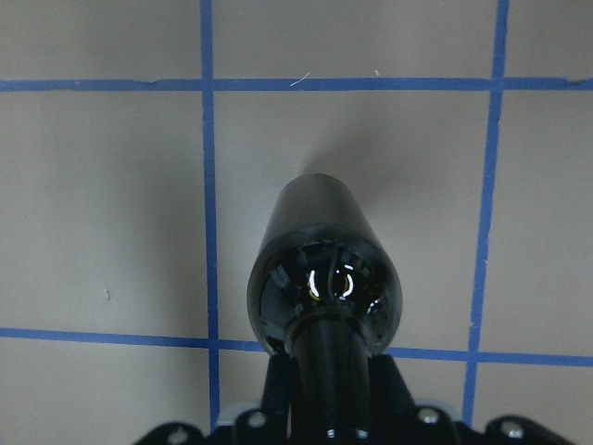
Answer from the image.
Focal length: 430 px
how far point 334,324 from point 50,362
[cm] 39.2
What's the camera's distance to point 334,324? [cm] 16.0
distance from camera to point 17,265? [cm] 41.4
